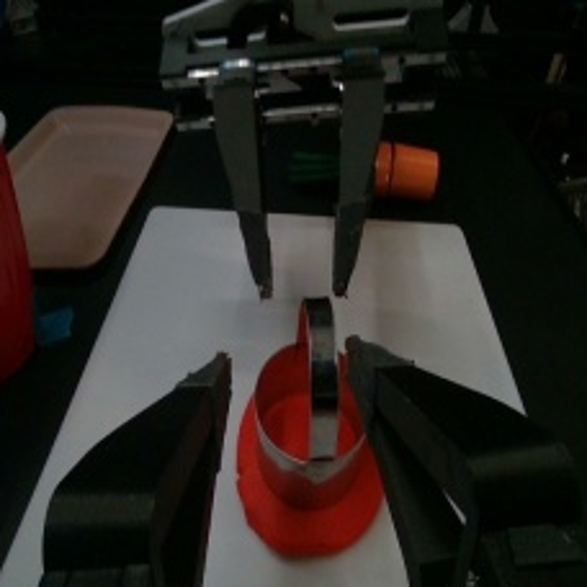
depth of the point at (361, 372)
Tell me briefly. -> Measured from the camera, the point at (361, 372) is 129 mm away.
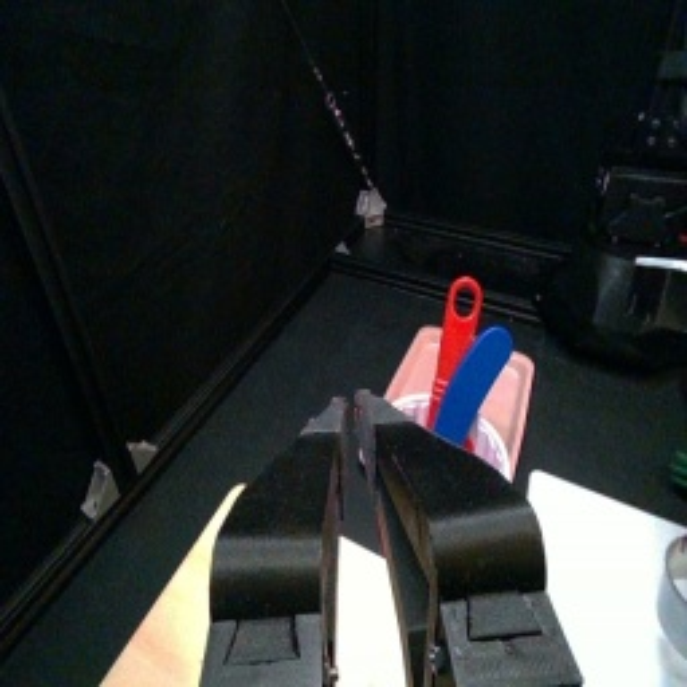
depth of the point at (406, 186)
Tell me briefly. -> Measured from the camera, the point at (406, 186) is 829 mm away.
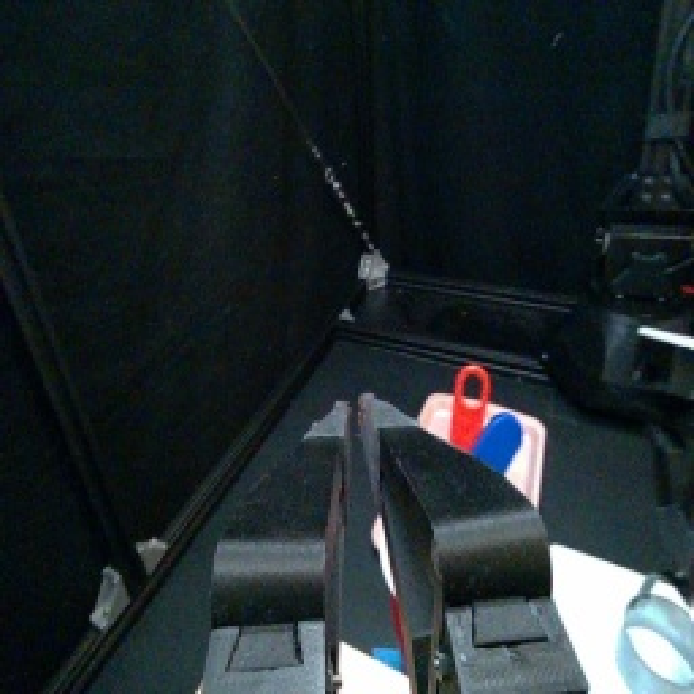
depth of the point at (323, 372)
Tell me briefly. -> Measured from the camera, the point at (323, 372) is 658 mm away.
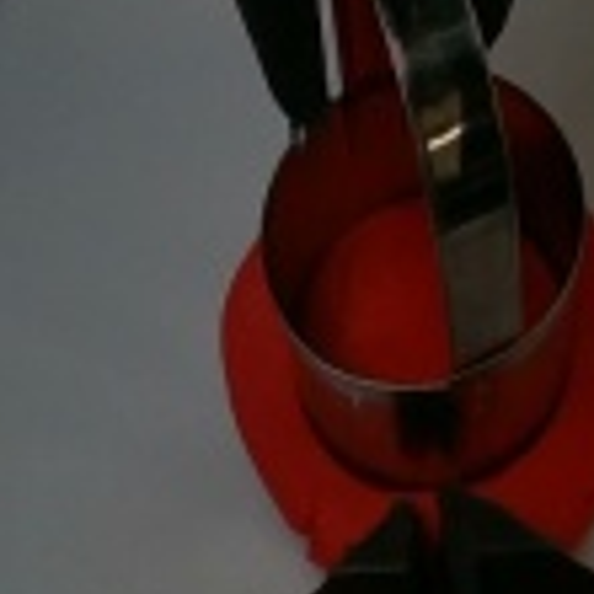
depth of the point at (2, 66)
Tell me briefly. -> Measured from the camera, the point at (2, 66) is 239 mm away.
